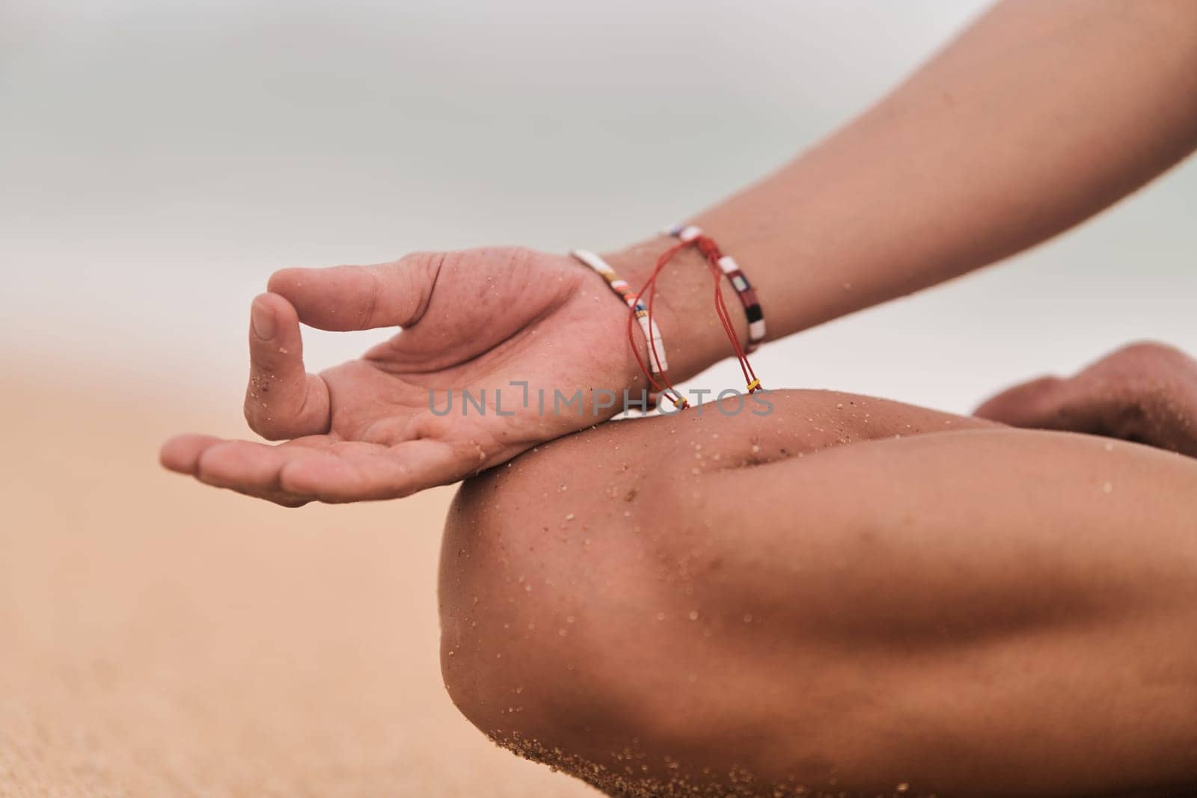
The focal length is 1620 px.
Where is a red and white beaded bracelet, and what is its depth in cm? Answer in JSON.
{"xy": [644, 324], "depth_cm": 54.6}
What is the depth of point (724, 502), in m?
0.453
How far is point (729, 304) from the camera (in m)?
0.569
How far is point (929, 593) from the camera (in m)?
0.443
